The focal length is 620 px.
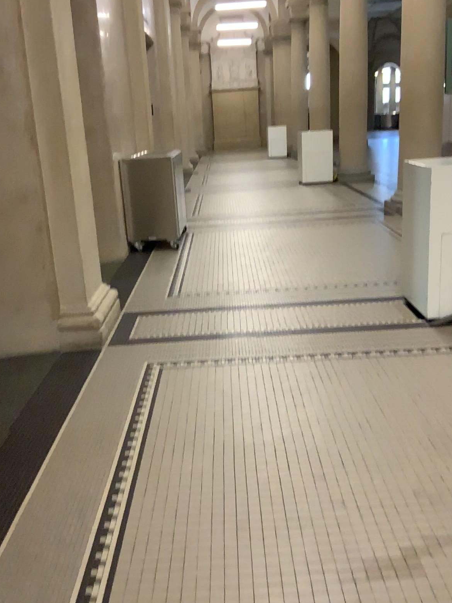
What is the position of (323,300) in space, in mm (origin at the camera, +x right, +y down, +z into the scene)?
(730, -8, 4613)

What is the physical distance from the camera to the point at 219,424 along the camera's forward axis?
9.44 feet

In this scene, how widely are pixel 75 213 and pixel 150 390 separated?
129cm

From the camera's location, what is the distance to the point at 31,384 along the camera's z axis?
3.45 m

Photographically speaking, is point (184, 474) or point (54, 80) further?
point (54, 80)

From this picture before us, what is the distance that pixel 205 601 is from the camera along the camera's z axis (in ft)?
6.07

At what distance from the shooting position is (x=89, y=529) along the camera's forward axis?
2.20 metres

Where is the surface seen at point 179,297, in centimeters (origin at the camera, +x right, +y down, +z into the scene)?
(-37, -3, 487)

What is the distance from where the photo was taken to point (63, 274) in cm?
393

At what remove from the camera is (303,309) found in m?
4.46

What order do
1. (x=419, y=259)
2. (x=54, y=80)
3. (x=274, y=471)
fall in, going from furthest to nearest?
(x=419, y=259) → (x=54, y=80) → (x=274, y=471)

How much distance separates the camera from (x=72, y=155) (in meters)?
3.80

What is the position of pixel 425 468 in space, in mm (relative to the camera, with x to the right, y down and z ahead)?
(780, 653, 2446)

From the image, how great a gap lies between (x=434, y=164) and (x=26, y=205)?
250cm

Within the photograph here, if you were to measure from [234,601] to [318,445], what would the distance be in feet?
3.06

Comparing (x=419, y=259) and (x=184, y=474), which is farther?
(x=419, y=259)

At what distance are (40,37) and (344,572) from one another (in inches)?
124

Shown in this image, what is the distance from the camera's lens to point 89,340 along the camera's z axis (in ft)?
13.2

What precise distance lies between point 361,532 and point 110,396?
158 centimetres

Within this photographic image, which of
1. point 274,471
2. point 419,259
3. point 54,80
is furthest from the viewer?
point 419,259

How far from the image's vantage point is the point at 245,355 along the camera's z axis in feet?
12.2

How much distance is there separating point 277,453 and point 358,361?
1110 millimetres
